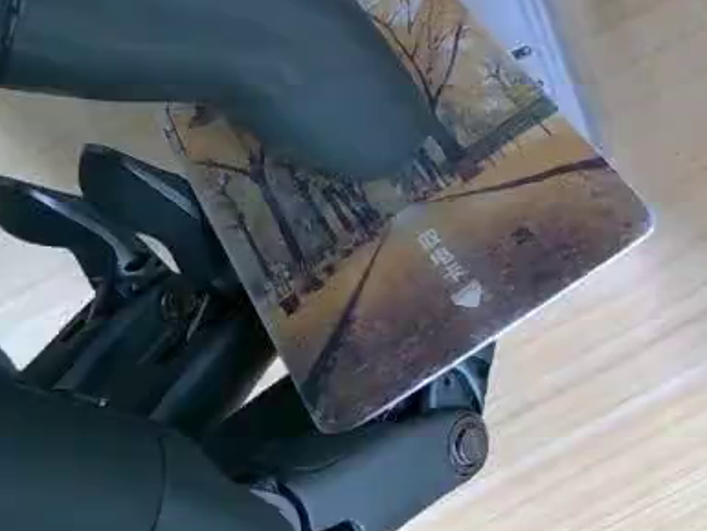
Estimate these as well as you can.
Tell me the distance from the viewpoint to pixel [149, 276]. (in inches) In this image, the depth of pixel [149, 276] is roughly 5.8 inches.
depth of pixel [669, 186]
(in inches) The range from the camera to pixel [669, 186] is 8.8 inches.
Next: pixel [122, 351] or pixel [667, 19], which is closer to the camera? Looking at pixel [122, 351] and pixel [667, 19], what sits nearer the lens is pixel [122, 351].
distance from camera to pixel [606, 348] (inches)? The distance from the camera to pixel [606, 348] comes out to 9.2 inches.
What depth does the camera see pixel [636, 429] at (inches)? The camera sees pixel [636, 429] at a depth of 9.6 inches.
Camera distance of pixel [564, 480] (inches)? The z-distance from the camera to pixel [564, 480] is 9.8 inches.
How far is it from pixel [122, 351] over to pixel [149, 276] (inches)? Going straight from pixel [122, 351] to pixel [149, 276] covers 0.6 inches.
